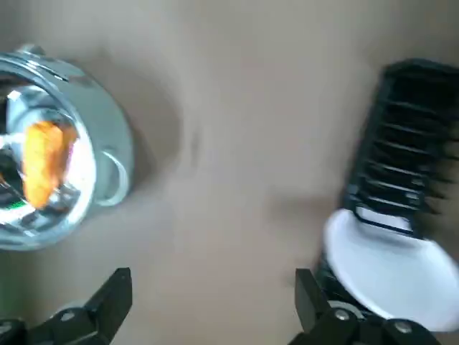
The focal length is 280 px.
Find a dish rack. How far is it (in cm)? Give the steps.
Position in the image: (407, 138)
Edges: (385, 228), (435, 63)
Apparent size = √((435 − 385)² + (228 − 63)²) = 172 px
Actual size ≈ 23.6 cm
Distance from the camera = focal length × actual size ÷ apparent size = 280 × 23.6 ÷ 172 = 38.4 cm
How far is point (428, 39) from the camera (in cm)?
40.7
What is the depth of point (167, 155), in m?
0.471
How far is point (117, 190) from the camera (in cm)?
39.6
